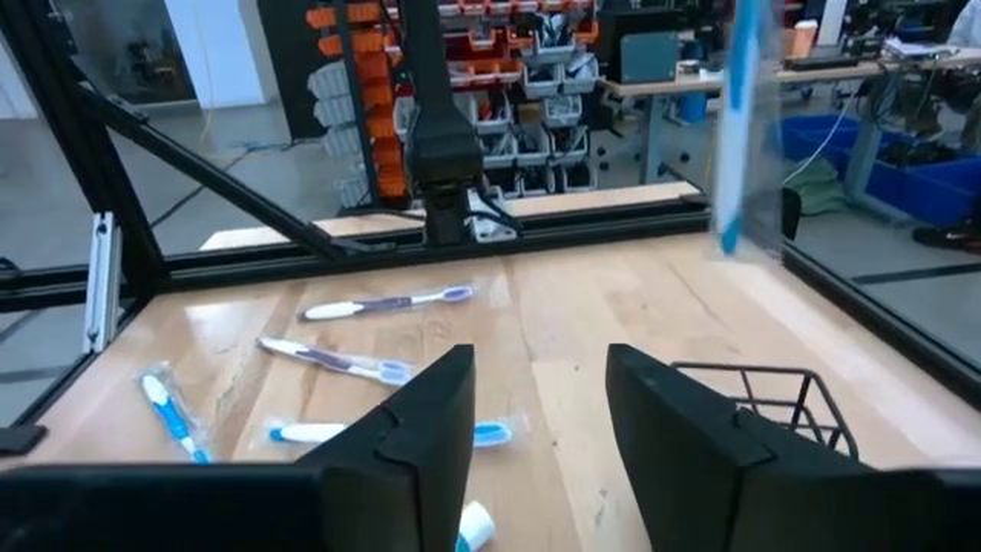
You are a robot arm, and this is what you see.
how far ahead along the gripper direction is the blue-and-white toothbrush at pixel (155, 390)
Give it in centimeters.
Around 26.4 centimeters

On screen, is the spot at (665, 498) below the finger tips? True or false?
True

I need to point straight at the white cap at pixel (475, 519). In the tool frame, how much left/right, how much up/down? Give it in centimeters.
Left: 2.0 centimeters; down: 17.2 centimeters

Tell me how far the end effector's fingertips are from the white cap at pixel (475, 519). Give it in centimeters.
Around 21.0 centimeters

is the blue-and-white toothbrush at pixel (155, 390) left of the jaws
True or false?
True

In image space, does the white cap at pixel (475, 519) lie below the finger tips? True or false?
True

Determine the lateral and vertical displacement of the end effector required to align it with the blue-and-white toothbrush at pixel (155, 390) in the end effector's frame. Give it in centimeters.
Left: 30.2 centimeters; down: 18.3 centimeters

